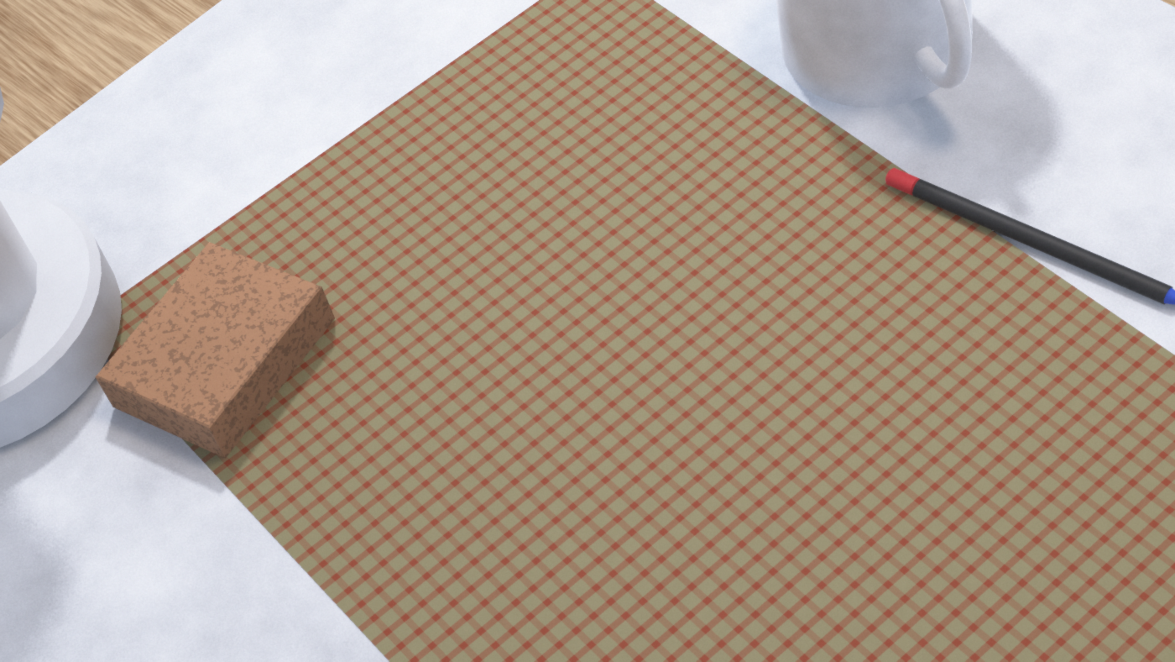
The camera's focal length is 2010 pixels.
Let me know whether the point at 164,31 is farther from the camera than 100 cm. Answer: yes
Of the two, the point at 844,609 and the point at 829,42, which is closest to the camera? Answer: Of the point at 844,609 and the point at 829,42, nearest the camera position is the point at 844,609.
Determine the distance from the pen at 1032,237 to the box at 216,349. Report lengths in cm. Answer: The segment joining the pen at 1032,237 and the box at 216,349 has a length of 35.7 cm.
